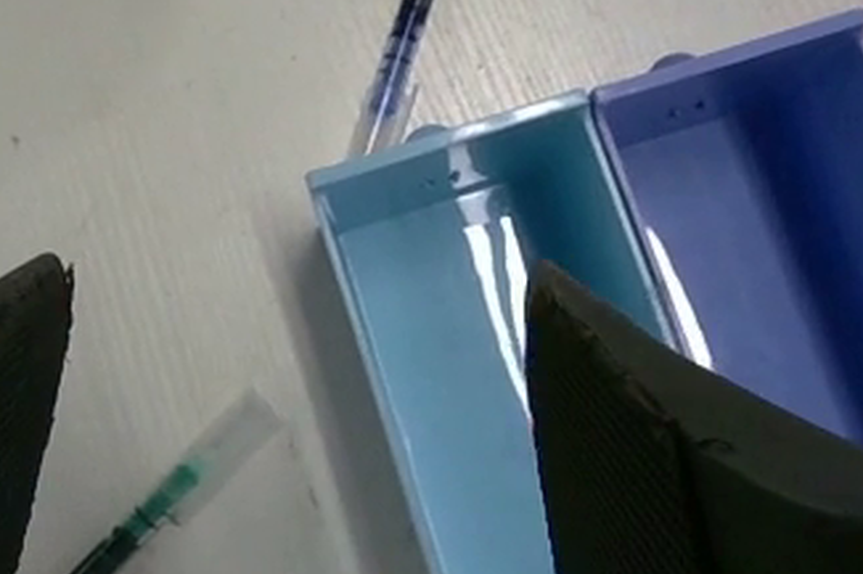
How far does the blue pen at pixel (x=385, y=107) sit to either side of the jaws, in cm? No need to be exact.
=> Right by 2 centimetres.
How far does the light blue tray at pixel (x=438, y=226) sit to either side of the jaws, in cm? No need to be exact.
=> Right by 4 centimetres.
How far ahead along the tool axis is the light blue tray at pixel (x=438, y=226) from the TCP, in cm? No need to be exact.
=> 11 centimetres.
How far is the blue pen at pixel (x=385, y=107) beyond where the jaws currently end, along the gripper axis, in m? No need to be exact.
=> 0.15 metres.
